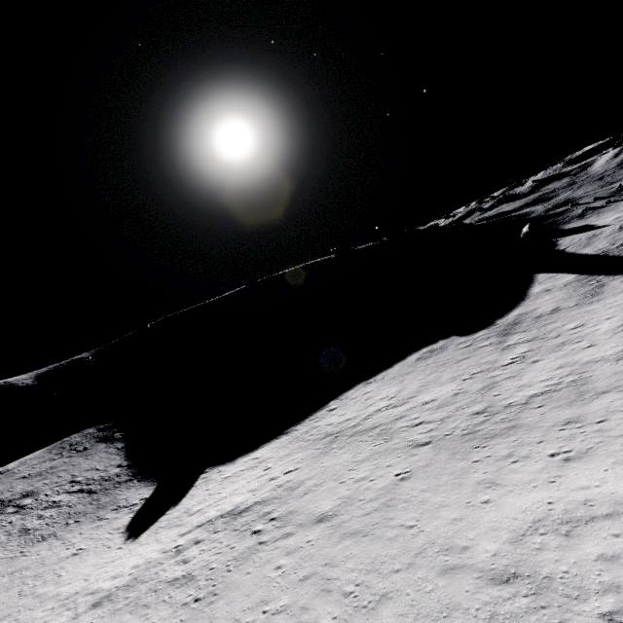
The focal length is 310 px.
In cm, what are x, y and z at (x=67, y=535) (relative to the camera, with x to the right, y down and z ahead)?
(-2038, 1875, 2603)

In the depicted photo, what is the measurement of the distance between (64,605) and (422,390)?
2568 centimetres

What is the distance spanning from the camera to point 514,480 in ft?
38.8

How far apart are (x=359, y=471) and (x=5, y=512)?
126ft

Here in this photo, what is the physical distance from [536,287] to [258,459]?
38.1 m

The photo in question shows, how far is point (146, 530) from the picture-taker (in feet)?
76.4

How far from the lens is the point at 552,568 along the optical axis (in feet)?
27.1

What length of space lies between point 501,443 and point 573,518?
5064 millimetres

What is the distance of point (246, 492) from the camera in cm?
2220

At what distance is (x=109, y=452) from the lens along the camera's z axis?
40.8 meters

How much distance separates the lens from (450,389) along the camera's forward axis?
896 inches

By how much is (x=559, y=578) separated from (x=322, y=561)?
769 cm

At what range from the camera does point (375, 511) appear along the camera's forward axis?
13.5 m

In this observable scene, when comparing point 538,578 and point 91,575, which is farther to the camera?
point 91,575

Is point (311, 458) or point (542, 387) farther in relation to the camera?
point (311, 458)

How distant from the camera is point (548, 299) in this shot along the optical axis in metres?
33.7

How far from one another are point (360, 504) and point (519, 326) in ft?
81.2

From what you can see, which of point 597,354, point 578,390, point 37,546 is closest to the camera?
point 578,390

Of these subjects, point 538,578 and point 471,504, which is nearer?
point 538,578

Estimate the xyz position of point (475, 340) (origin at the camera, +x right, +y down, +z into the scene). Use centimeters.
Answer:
(1647, 288, 3128)

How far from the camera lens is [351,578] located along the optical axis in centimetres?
1062

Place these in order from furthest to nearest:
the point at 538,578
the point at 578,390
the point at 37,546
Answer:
the point at 37,546
the point at 578,390
the point at 538,578

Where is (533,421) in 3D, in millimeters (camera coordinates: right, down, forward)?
(10711, 5273, 15000)
